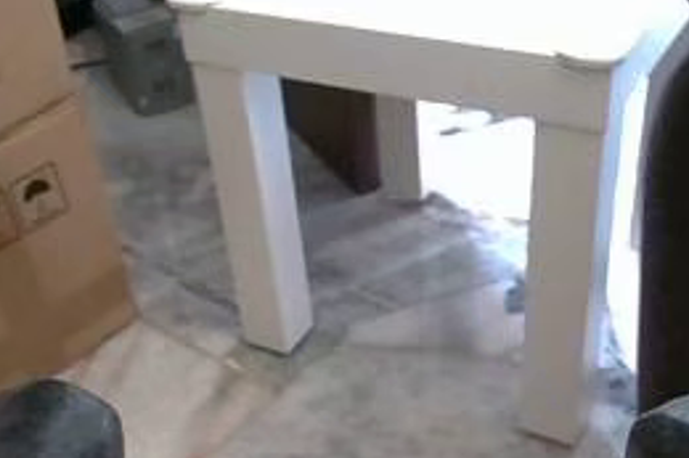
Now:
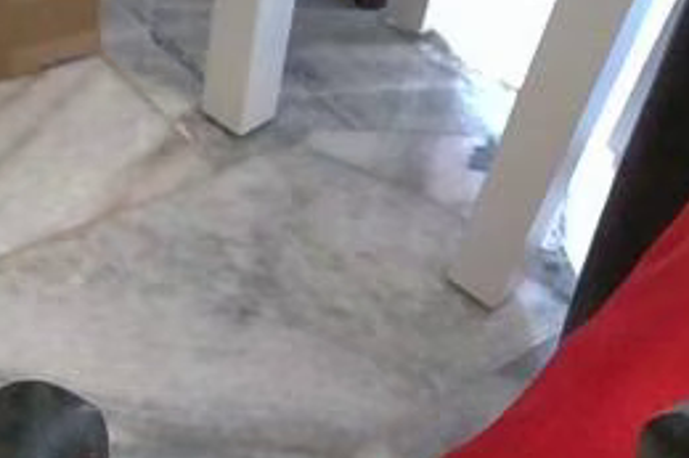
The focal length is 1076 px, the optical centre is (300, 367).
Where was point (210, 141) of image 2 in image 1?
[262, 367]
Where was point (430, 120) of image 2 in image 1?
[457, 278]
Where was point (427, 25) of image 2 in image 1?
[426, 189]
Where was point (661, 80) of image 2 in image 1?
[648, 253]
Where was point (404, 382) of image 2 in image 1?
out of view
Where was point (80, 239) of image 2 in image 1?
out of view
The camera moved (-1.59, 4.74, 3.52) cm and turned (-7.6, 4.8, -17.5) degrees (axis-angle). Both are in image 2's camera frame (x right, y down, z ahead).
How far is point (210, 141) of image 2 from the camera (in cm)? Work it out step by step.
Same point in image 1: (262, 367)
Lens distortion: small
Corrected for the turn = (262, 367) rotated by (7.6, -4.8, 17.5) degrees = (195, 200)
Disparity in y = 200 − 141 = 59 px
Pixels from centre = 200 − 367 = -167 px
Depth = (focal length × move down − pixels from centre × move ahead) / disparity = (1076 × 4.74 − (-167) × 3.52) / 59 = (5100.24 − (-587.84)) / 59 = 5688.08 / 59 = 96.4 cm
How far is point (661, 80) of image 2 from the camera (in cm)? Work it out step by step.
Same point in image 1: (648, 253)
Lens distortion: small
Corrected for the turn = (648, 253) rotated by (7.6, -4.8, 17.5) degrees = (596, 209)
Disparity in y = 209 − 80 = 129 px
Pixels from centre = 209 − 367 = -158 px
Depth = (focal length × move down − pixels from centre × move ahead) / disparity = (1076 × 4.74 − (-158) × 3.52) / 129 = (5100.24 − (-556.16)) / 129 = 5656.4 / 129 = 43.8 cm
